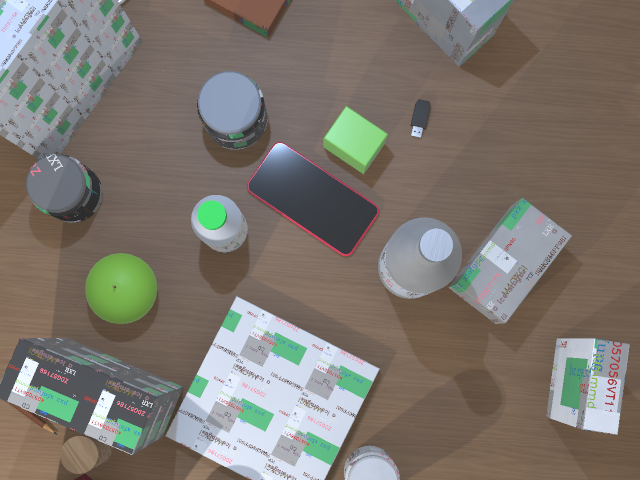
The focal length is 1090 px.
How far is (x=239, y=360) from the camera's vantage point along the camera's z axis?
1.261m

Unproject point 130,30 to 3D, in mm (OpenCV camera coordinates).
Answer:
(-217, -240, 1252)

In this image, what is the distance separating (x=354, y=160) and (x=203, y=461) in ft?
1.284

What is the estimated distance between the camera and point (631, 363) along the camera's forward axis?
1.280 metres

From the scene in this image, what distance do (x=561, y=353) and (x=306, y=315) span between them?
0.297 m

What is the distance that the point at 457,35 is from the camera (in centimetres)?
122.4

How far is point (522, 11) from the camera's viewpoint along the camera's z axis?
4.327 feet

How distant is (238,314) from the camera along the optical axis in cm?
126.6

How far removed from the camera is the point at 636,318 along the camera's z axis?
50.59 inches

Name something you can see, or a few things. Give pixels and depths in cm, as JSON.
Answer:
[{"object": "block", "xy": [355, 140], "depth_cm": 124.1}, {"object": "phone", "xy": [312, 199], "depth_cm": 129.0}]

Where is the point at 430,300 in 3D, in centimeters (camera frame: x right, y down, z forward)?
(13.0, 7.1, 128.8)

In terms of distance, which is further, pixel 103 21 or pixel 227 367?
pixel 227 367

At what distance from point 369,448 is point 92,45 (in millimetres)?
541

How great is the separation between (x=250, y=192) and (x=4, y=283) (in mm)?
310

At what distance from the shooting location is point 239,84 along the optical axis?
3.975 feet

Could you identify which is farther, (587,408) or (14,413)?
(14,413)

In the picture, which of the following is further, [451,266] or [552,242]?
[552,242]

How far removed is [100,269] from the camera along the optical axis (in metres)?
1.225
